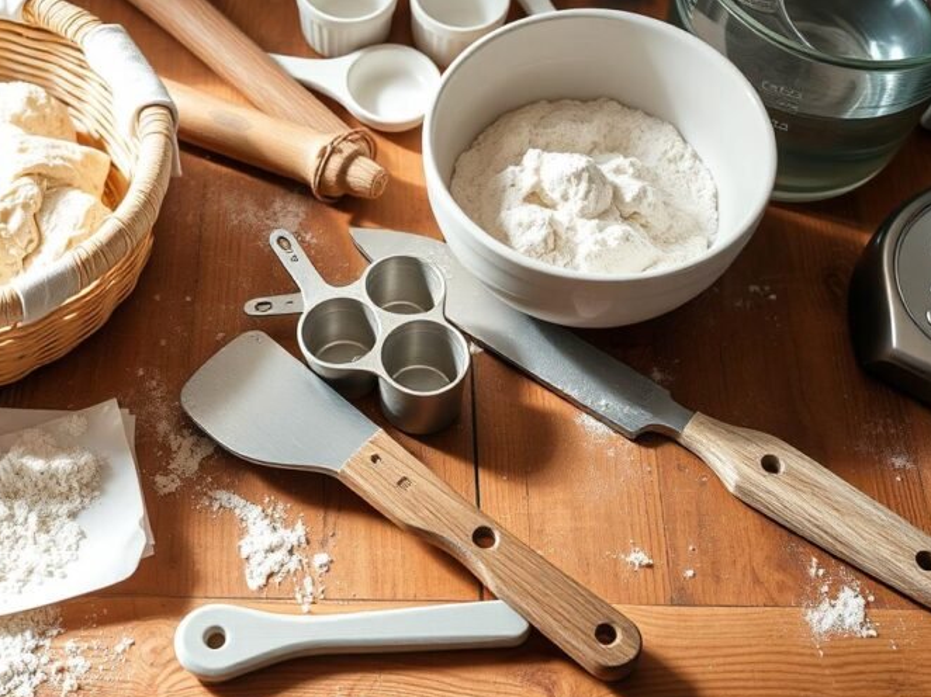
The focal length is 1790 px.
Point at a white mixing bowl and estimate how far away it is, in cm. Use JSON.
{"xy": [623, 79], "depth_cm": 97.1}
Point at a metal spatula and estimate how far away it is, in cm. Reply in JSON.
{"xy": [397, 488], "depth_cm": 86.1}
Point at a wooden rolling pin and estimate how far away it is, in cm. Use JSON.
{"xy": [242, 75], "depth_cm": 103.3}
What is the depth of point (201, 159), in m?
1.018
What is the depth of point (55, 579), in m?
0.850
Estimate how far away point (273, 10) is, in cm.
108.9
